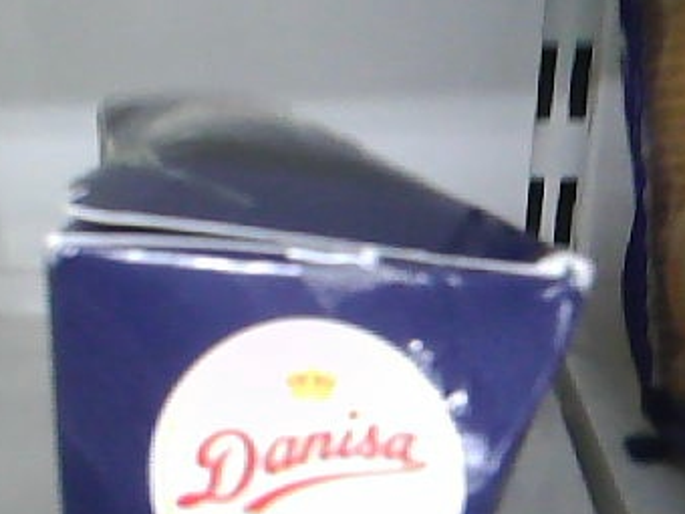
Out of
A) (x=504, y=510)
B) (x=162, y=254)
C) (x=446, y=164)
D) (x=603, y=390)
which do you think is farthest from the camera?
(x=446, y=164)

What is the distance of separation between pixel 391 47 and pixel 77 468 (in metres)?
0.31

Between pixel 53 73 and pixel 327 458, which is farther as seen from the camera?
pixel 53 73

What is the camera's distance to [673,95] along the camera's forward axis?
0.949 feet

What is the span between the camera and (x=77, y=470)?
0.236ft

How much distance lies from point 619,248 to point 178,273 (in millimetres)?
321

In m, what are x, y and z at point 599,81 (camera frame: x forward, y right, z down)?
(0.364, 0.089, -0.061)

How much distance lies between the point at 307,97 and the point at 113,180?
295mm

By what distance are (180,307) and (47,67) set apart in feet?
1.07

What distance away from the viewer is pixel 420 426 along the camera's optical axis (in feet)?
0.23

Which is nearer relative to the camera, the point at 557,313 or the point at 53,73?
the point at 557,313

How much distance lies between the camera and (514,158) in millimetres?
378

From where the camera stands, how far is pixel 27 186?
1.268 ft

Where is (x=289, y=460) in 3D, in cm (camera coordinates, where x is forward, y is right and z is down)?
(7.1, -0.4, 1.5)

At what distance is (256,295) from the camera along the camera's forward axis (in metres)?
0.07

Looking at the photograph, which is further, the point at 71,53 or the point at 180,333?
the point at 71,53

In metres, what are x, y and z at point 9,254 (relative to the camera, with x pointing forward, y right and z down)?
(0.397, -0.136, -0.001)

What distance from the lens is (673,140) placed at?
291mm

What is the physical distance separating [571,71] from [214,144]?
11.46 inches

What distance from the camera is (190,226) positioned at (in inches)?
2.86

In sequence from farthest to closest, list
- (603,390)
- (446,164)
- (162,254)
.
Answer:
(446,164), (603,390), (162,254)

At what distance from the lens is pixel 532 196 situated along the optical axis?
0.38 m
